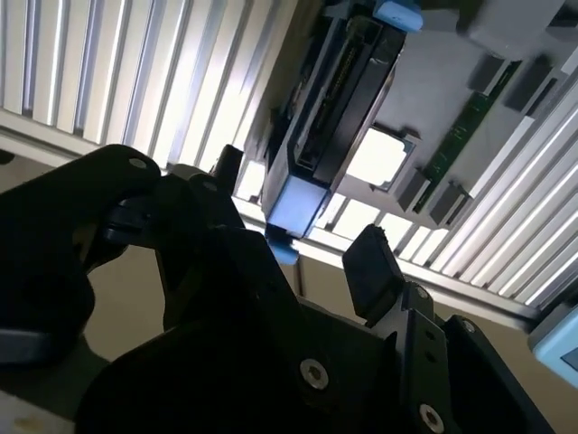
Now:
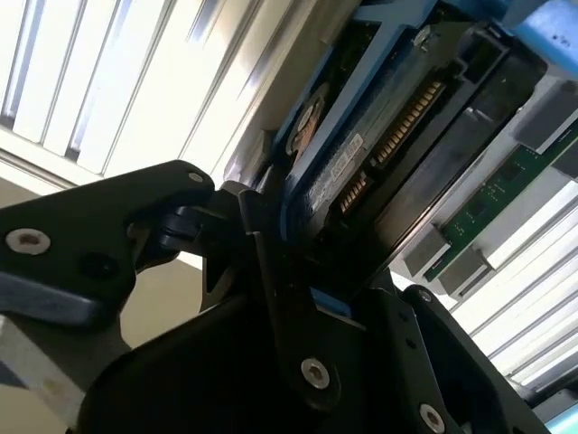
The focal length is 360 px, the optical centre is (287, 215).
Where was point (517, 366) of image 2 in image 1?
[517, 288]
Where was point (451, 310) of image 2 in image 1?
[445, 241]
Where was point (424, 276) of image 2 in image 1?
[414, 210]
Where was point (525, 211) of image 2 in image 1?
[490, 146]
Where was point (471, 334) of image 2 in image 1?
[470, 262]
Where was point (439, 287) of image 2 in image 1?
[428, 219]
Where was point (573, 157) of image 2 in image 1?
[515, 95]
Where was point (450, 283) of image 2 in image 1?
[436, 214]
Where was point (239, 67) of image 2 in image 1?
[245, 66]
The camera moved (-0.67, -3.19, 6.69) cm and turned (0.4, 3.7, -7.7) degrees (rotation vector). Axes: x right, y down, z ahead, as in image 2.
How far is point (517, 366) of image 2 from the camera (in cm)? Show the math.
Same point in image 1: (517, 288)
Lens distortion: small
Without the rotation = (517, 288) rotated by (-0.4, -3.7, 7.7) degrees = (475, 315)
Shift in y = 315 − 366 = -51 px
Pixels from centre = 315 − 215 = 100 px
Depth = (focal length × move down − pixels from centre × move ahead) ÷ shift = (360 × (-3.19) − 100 × 6.69) ÷ (-51) = (-1148.4 − 669) ÷ (-51) = -1817.4 ÷ (-51) = 35.6 cm
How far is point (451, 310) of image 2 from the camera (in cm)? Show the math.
Same point in image 1: (445, 241)
Lens distortion: small
Without the rotation = (445, 241) rotated by (-0.4, -3.7, 7.7) degrees = (413, 262)
Shift in y = 262 − 310 = -48 px
Pixels from centre = 262 − 215 = 47 px
Depth = (focal length × move down − pixels from centre × move ahead) ÷ shift = (360 × (-3.19) − 47 × 6.69) ÷ (-48) = (-1148.4 − 314.43) ÷ (-48) = -1462.83 ÷ (-48) = 30.5 cm
